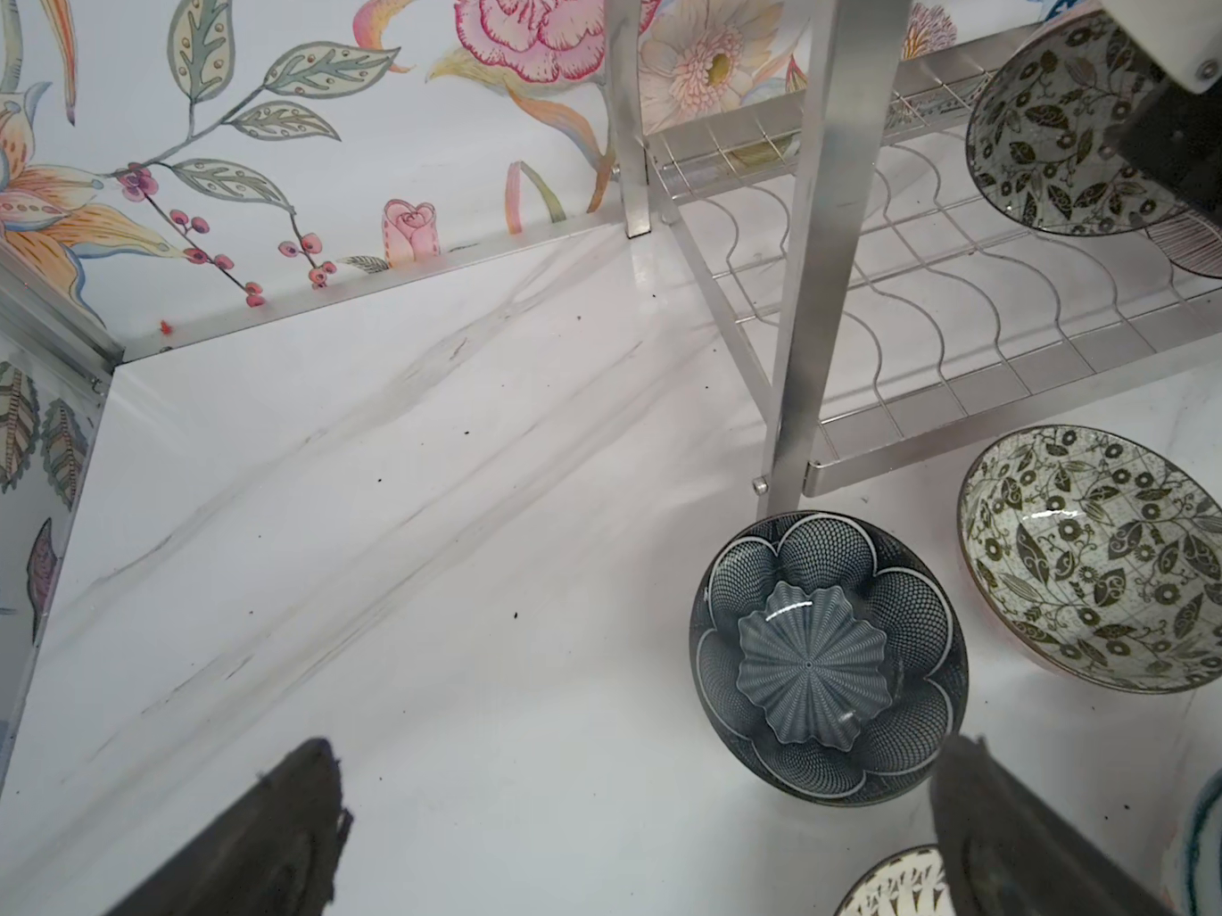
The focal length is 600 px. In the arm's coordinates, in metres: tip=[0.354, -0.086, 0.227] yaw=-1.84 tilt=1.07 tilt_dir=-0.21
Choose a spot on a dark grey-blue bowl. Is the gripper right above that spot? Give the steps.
Dark grey-blue bowl: at (827, 652)
Going straight down, the gripper lands at: (683, 841)
Gap right in the image ≈ 0.076 m
Gap up in the image ≈ 0.072 m
Image right, in the arm's axes = (cos(yaw), sin(yaw)) = (cos(-1.84), sin(-1.84)) = (-0.266, -0.964)
Image up, in the arm's axes = (-sin(yaw), cos(yaw)) = (0.964, -0.266)
Move = gap right × image right + gap up × image up = 0.076 × (-0.266, -0.964) + 0.072 × (0.964, -0.266) = (0.049, -0.092) m
Target = tip + move = (0.354, -0.086) + (0.049, -0.092) = (0.403, -0.178) m
Length of the move = √(0.049² + (-0.092)²) = 0.104 m
Lined up (within 0.02 m)? 0.104 ≥ 0.02, so no
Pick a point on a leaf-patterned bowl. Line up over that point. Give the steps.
Leaf-patterned bowl: at (1106, 555)
Going straight down, the gripper lands at: (683, 841)
Gap right in the image ≈ 0.223 m
Gap up in the image ≈ 0.110 m
Image right, in the arm's axes = (cos(yaw), sin(yaw)) = (cos(-1.84), sin(-1.84)) = (-0.266, -0.964)
Image up, in the arm's axes = (-sin(yaw), cos(yaw)) = (0.964, -0.266)
Move = gap right × image right + gap up × image up = 0.223 × (-0.266, -0.964) + 0.110 × (0.964, -0.266) = (0.047, -0.244) m
Target = tip + move = (0.354, -0.086) + (0.047, -0.244) = (0.401, -0.330) m
Length of the move = √(0.047² + (-0.244)²) = 0.248 m
Lined up before the move (within 0.02 m)? 0.248 ≥ 0.02, so no
